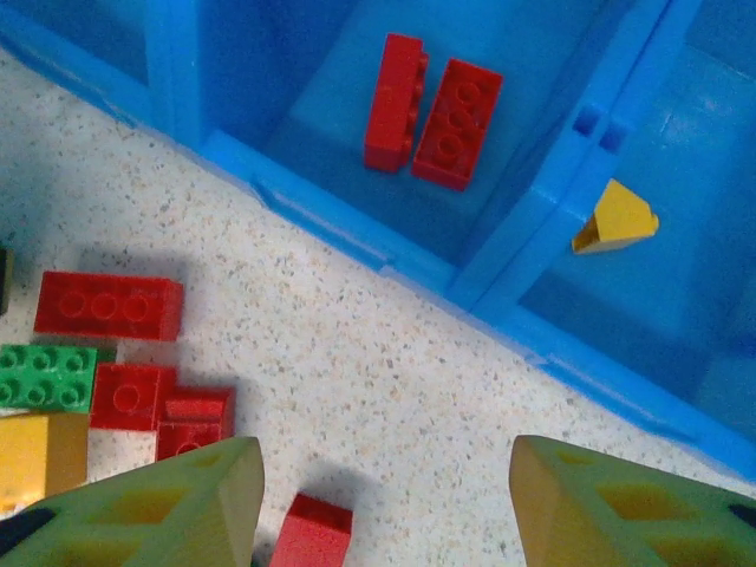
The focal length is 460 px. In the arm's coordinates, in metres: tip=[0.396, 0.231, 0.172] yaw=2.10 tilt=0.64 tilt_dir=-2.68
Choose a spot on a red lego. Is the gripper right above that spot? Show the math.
Red lego: pixel (399, 85)
Where the gripper would land: (370, 405)
Error right in the picture: about 0.014 m
Error up in the picture: about 0.162 m
Picture right, in the arm's axes = (cos(yaw), sin(yaw)) = (cos(2.10), sin(2.10)) = (-0.505, 0.863)
Picture up, in the arm's axes = (-sin(yaw), cos(yaw)) = (-0.863, -0.505)
Move = error right * picture right + error up * picture up = 0.014 * (-0.505, 0.863) + 0.162 * (-0.863, -0.505) = (-0.147, -0.070) m
Goal = tip + move = (0.396, 0.231) + (-0.147, -0.070) = (0.249, 0.161) m
Length of the move = sqrt((-0.147)^2 + (-0.070)^2) = 0.163 m
Lined up (within 0.02 m)? 0.163 >= 0.02, so no
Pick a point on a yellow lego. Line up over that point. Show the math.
Yellow lego: pixel (623, 219)
Where the gripper would land: (370, 405)
Error right in the picture: about 0.126 m
Error up in the picture: about 0.093 m
Picture right, in the arm's axes = (cos(yaw), sin(yaw)) = (cos(2.10), sin(2.10)) = (-0.505, 0.863)
Picture up, in the arm's axes = (-sin(yaw), cos(yaw)) = (-0.863, -0.505)
Move = error right * picture right + error up * picture up = 0.126 * (-0.505, 0.863) + 0.093 * (-0.863, -0.505) = (-0.144, 0.062) m
Goal = tip + move = (0.396, 0.231) + (-0.144, 0.062) = (0.252, 0.293) m
Length of the move = sqrt((-0.144)^2 + 0.062^2) = 0.157 m
Lined up already (within 0.02 m)? 0.157 >= 0.02, so no
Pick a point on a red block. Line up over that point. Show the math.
Red block: pixel (457, 123)
Where the gripper would land: (370, 405)
Error right in the picture: about 0.047 m
Error up in the picture: about 0.149 m
Picture right, in the arm's axes = (cos(yaw), sin(yaw)) = (cos(2.10), sin(2.10)) = (-0.505, 0.863)
Picture up, in the arm's axes = (-sin(yaw), cos(yaw)) = (-0.863, -0.505)
Move = error right * picture right + error up * picture up = 0.047 * (-0.505, 0.863) + 0.149 * (-0.863, -0.505) = (-0.152, -0.035) m
Goal = tip + move = (0.396, 0.231) + (-0.152, -0.035) = (0.244, 0.196) m
Length of the move = sqrt((-0.152)^2 + (-0.035)^2) = 0.156 m
Lined up already (within 0.02 m)? 0.156 >= 0.02, so no
